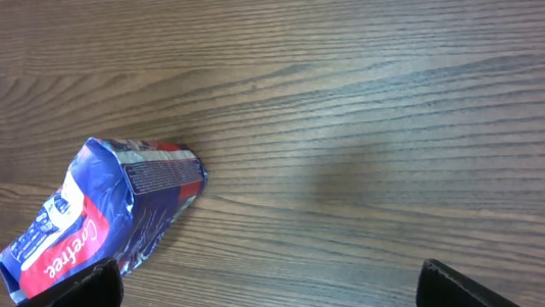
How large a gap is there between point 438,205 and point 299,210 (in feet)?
0.373

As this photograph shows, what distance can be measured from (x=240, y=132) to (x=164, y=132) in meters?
0.080

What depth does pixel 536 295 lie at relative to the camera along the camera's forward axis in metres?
0.251

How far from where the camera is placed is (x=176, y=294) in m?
0.329

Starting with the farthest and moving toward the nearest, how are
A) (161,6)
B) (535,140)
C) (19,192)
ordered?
(19,192)
(161,6)
(535,140)

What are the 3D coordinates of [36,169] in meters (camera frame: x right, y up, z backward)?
(-0.270, -0.019, -0.371)

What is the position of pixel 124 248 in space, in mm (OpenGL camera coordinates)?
(-102, -65, -225)

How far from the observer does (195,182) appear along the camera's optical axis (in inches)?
11.58

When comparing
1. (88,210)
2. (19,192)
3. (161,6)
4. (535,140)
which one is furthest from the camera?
(19,192)

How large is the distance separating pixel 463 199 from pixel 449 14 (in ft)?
0.481

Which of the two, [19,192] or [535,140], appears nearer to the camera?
[535,140]

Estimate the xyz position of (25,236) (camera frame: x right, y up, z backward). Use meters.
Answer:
(-0.171, -0.057, -0.223)

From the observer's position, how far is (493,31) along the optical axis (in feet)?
0.837

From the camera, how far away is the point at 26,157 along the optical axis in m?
0.374

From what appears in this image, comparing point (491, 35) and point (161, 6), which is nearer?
point (491, 35)

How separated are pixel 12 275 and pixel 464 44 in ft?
1.225

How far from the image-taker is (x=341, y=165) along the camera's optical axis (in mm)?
286

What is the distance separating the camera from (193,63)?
31.9 centimetres

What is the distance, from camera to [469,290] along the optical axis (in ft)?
0.241

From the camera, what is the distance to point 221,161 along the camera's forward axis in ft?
1.029

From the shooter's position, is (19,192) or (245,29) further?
(19,192)

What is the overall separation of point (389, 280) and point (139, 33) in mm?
332
